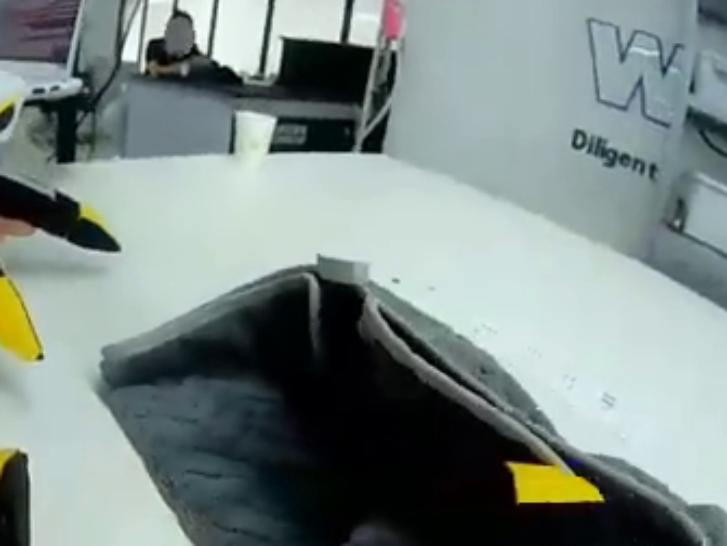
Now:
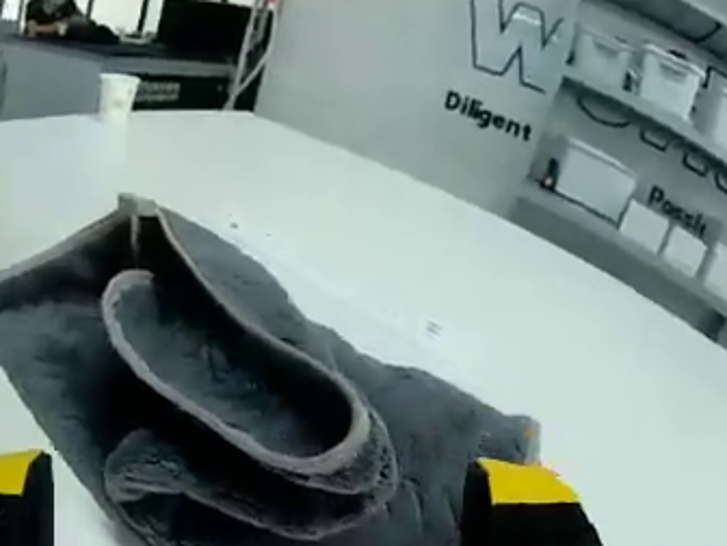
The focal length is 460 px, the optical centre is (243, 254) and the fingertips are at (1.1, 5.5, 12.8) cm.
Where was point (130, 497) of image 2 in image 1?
out of view
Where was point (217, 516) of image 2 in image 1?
out of view
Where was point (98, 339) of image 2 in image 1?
[260, 425]
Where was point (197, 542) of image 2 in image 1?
out of view
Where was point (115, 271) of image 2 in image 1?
[284, 347]
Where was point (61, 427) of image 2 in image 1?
[216, 540]
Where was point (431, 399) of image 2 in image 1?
[635, 494]
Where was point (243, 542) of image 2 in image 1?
out of view
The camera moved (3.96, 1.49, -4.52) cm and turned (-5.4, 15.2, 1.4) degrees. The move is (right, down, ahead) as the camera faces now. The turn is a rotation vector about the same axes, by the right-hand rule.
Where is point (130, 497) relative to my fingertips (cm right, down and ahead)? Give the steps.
Match in image 1: out of view, so can't triangulate
Depth by eye ≈ 15.7 cm
Right of the camera ≈ -4.4 cm
Down from the camera ≈ 9.4 cm
Offset = (right, down, depth) - fingertips = (-4.4, 9.4, 15.7) - (1.1, 5.5, 12.8) = (-5.5, 3.9, 2.9) cm
Is that point where the fingertips would close? no
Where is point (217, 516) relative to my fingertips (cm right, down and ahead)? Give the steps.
Match in image 1: out of view, so can't triangulate
Depth by eye ≈ 15.5 cm
Right of the camera ≈ -1.0 cm
Down from the camera ≈ 10.0 cm
Offset = (right, down, depth) - fingertips = (-1.0, 10.0, 15.5) - (1.1, 5.5, 12.8) = (-2.1, 4.5, 2.7) cm
Is that point where the fingertips would close? no
